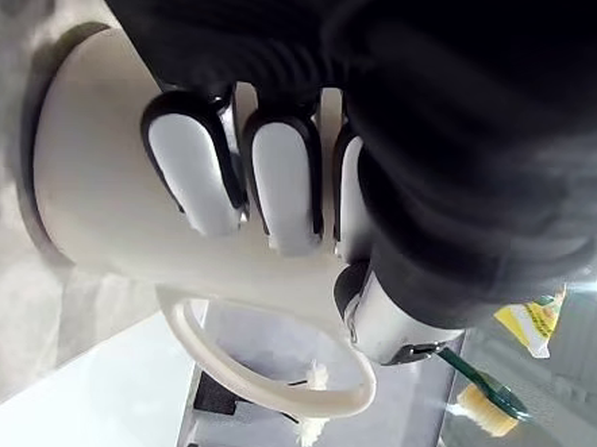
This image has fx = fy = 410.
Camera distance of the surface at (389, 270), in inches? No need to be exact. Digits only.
4
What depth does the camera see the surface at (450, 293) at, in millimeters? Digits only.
86
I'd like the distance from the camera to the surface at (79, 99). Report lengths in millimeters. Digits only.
163
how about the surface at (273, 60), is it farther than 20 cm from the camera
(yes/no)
no
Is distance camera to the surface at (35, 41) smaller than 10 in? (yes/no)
yes
